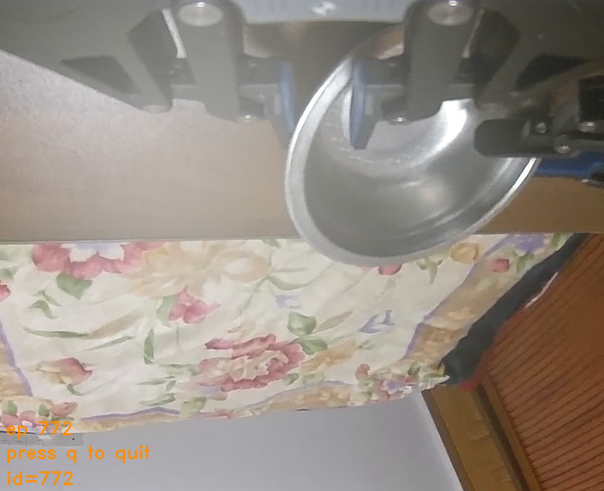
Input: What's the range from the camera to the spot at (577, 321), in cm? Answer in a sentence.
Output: The depth is 88.1 centimeters.
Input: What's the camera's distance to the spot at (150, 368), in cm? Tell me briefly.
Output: 84.1 centimeters, roughly.
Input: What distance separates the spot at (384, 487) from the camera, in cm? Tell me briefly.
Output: Looks like 175.7 centimeters.
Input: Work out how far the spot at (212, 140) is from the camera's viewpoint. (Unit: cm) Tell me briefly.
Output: Estimated at 17.3 centimeters.
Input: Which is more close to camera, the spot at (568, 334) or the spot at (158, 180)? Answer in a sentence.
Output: That would be the spot at (158, 180).
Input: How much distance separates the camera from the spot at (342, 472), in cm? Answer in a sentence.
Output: The depth is 175.6 centimeters.
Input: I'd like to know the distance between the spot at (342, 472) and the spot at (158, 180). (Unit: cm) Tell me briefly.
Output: Around 192.4 centimeters.
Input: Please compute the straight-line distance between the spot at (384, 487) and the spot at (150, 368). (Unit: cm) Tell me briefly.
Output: About 145.4 centimeters, straight-line.
